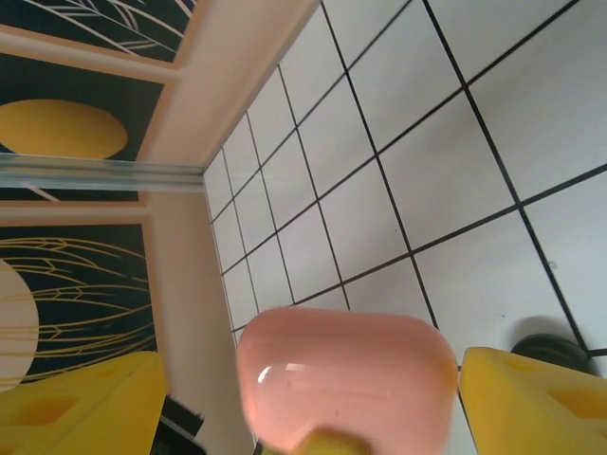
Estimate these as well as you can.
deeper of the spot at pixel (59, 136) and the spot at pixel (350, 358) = The spot at pixel (59, 136)
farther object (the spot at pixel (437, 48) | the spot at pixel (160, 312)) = The spot at pixel (160, 312)
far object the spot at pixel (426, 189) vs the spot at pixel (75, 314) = The spot at pixel (75, 314)
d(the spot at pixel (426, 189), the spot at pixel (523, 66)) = 10.9 cm
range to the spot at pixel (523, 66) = 25.0 cm
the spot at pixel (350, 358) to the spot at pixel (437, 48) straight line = 29.2 cm
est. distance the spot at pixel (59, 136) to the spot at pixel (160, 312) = 32.5 cm
